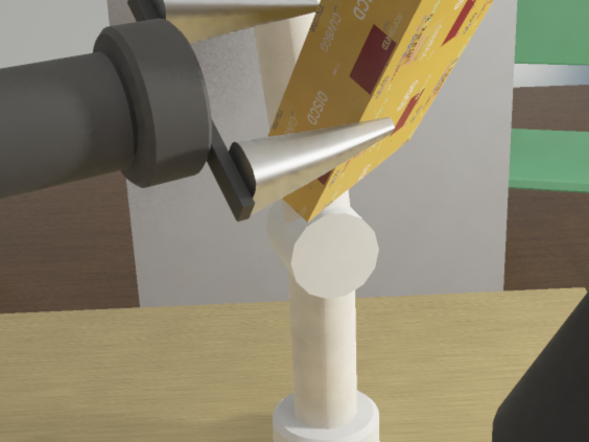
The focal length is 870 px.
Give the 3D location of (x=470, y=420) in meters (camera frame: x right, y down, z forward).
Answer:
(0.137, 0.156, 0.678)

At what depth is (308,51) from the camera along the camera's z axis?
1.224 ft

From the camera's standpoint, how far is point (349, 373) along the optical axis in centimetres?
61.0

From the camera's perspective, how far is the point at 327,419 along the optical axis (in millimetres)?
615

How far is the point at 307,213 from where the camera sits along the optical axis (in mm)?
440

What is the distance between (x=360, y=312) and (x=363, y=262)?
291 millimetres

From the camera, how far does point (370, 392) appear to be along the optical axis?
0.721 m

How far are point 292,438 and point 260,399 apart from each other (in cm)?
10.9

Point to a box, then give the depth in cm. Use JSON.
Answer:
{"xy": [401, 16], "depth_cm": 32.6}

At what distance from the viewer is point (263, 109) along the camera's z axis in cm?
150.5

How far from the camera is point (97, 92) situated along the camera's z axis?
322mm

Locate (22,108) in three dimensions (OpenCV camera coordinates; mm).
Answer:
(-96, -40, 310)

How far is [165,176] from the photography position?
0.344 meters

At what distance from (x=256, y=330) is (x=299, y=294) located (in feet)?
0.820
